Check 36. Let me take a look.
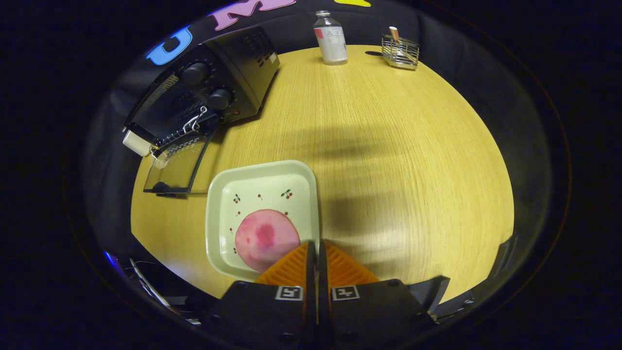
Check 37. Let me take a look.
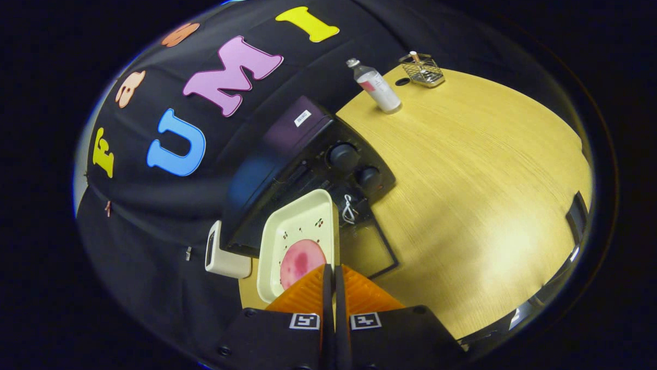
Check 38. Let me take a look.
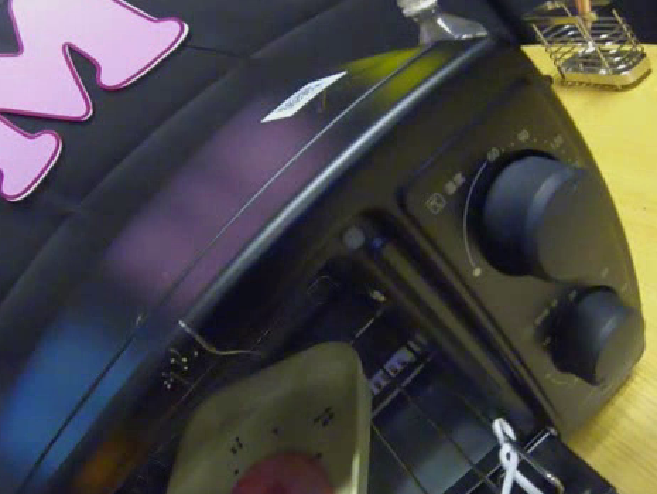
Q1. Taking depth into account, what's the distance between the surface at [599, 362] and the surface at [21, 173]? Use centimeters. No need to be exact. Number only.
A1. 68

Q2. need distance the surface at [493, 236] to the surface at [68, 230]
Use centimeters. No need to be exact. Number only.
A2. 61

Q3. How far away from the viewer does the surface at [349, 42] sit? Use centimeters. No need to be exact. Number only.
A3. 71

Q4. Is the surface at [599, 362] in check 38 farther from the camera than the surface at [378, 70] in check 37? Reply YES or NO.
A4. NO

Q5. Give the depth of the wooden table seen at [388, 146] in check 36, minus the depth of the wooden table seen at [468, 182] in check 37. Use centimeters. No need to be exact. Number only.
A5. -4

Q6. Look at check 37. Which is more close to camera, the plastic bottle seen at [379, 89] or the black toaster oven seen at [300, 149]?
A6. black toaster oven

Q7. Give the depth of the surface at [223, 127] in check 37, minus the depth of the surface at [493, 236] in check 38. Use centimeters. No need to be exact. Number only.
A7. 51

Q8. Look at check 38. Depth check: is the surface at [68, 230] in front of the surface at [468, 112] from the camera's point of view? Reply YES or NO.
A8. NO

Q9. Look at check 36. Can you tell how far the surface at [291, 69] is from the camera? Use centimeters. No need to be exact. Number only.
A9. 31

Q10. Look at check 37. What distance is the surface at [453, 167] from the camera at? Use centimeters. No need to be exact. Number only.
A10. 25

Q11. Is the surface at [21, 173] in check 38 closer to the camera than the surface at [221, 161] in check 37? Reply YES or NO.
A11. YES

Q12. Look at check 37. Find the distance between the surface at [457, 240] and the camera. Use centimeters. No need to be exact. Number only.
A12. 19

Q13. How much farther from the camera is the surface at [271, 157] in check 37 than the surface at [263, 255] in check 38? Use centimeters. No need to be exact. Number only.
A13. 18

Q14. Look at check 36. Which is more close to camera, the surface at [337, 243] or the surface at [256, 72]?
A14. surface at [337, 243]

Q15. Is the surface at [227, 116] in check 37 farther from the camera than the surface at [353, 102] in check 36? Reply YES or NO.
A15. YES

